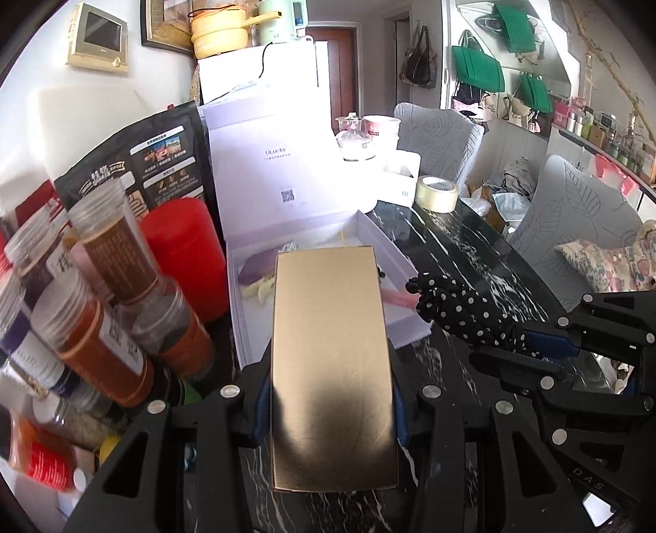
From the camera's point of view, which is nearer: the surface at (287, 295) or the surface at (372, 92)? Tell me briefly.
The surface at (287, 295) sits closer.
Guess how far the surface at (507, 142) is from the lens. I need it in metres. Tell me briefly.
Maybe 1.668 metres.
Which is further into the scene, the surface at (220, 279) or the surface at (470, 181)? Tell me briefly.
the surface at (470, 181)
Could you check which is nearer to the camera, the surface at (417, 371) or the surface at (206, 187)? Tell me briefly.
The surface at (417, 371) is closer.
Estimate the distance that separates the surface at (220, 279) and the surface at (206, 187). I need it in metres. Tell me briefly.
~0.159 metres
